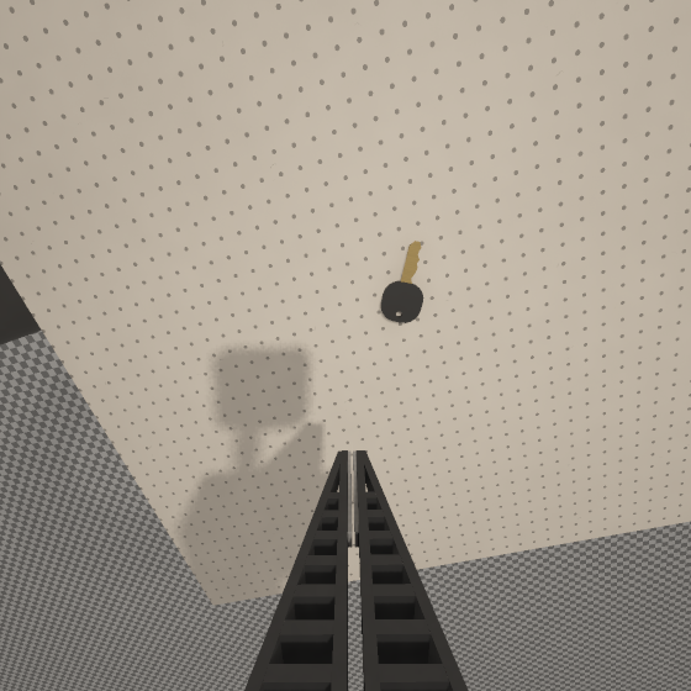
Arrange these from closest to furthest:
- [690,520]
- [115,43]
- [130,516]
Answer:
[115,43] → [690,520] → [130,516]

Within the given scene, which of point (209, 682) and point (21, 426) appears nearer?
point (21, 426)

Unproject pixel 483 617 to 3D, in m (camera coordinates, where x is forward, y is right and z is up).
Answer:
(1.488, 0.618, -1.221)

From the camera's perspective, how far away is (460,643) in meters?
1.55

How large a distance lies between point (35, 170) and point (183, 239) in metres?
0.09

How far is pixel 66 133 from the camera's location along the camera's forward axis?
7.01 inches

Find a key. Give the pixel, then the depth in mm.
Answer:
[404,291], 202 mm

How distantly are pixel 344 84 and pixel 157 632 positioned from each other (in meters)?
2.21

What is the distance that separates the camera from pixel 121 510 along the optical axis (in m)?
1.29

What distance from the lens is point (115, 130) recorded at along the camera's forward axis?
177 mm

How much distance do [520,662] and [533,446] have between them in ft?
6.91

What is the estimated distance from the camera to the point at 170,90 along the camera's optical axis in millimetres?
171

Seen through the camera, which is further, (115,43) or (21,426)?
(21,426)

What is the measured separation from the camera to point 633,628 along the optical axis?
150.1 centimetres

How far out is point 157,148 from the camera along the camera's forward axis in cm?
18.0

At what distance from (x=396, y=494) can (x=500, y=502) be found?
3.27 inches

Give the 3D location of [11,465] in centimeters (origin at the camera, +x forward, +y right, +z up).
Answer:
(122.4, -123.3, -44.4)

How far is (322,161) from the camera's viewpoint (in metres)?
0.18
